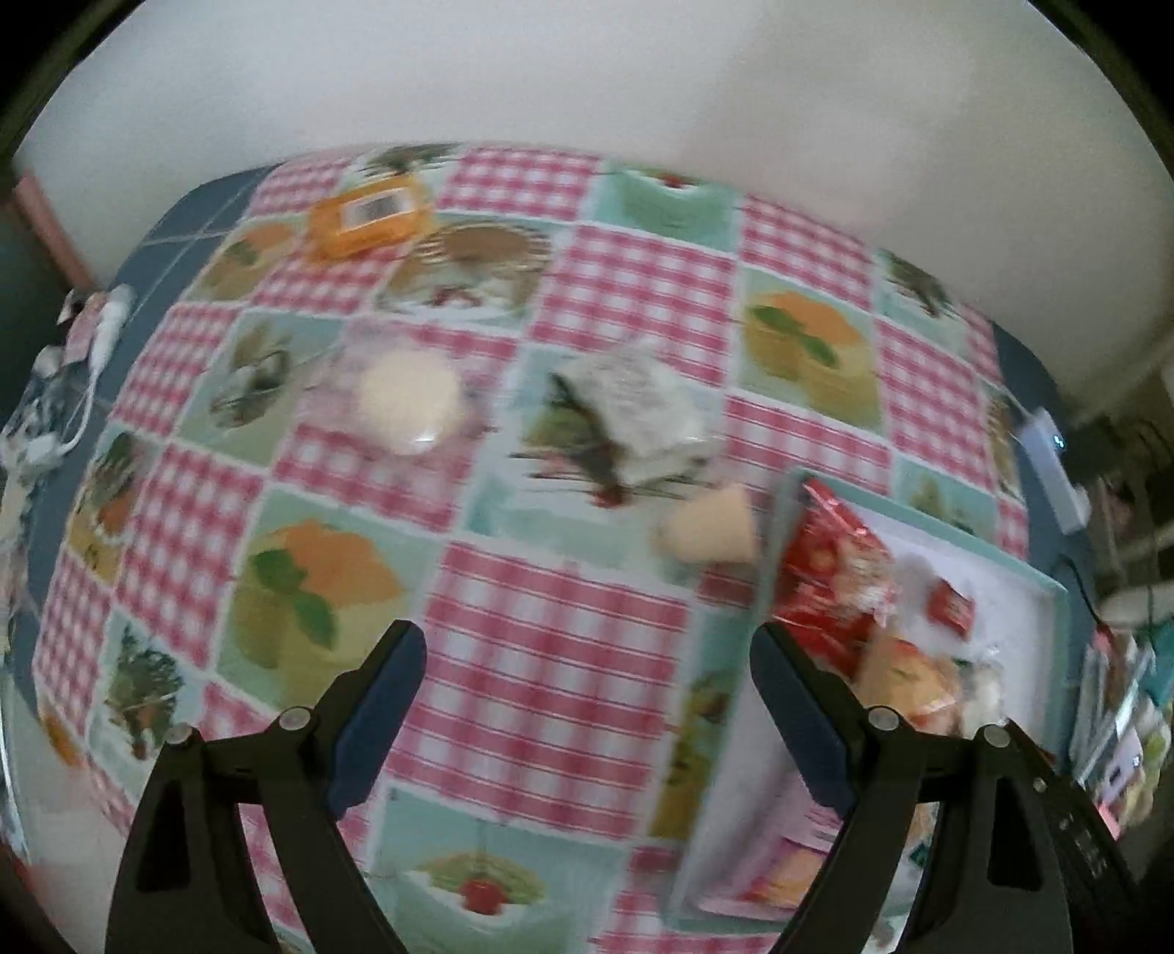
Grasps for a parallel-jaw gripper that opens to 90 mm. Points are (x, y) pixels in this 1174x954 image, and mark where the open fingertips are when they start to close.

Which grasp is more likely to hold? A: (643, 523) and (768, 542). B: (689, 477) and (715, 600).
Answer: B

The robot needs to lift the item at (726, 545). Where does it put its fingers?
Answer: [[705, 472], [710, 600]]

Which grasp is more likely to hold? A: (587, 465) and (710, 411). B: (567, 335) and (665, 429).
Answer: A

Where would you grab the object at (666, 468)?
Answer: [[576, 429], [692, 387]]

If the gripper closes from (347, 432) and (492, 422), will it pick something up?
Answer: Yes

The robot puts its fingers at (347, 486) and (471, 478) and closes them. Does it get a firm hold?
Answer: No

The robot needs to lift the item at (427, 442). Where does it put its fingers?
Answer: [[359, 455], [481, 385]]

